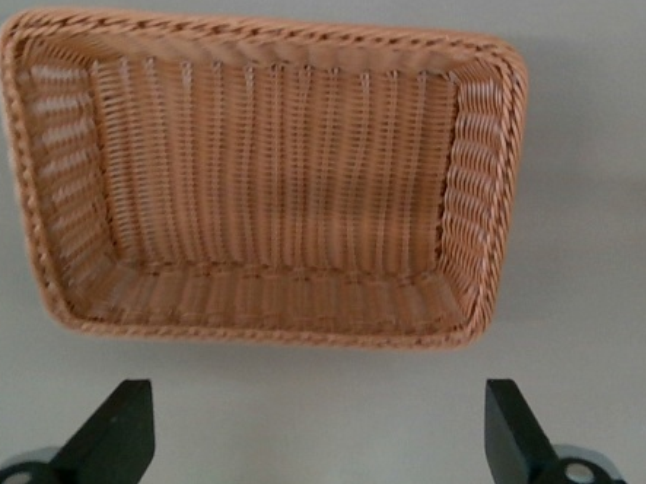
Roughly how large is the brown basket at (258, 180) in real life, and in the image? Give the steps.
True size ~ 34.4 cm
Edges: (13, 168), (513, 192)
Apparent size = sqrt((513 - 13)**2 + (192 - 168)**2) = 501 px
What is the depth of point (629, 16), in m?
0.416
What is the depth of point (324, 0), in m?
0.408
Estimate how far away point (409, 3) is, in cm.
41.0
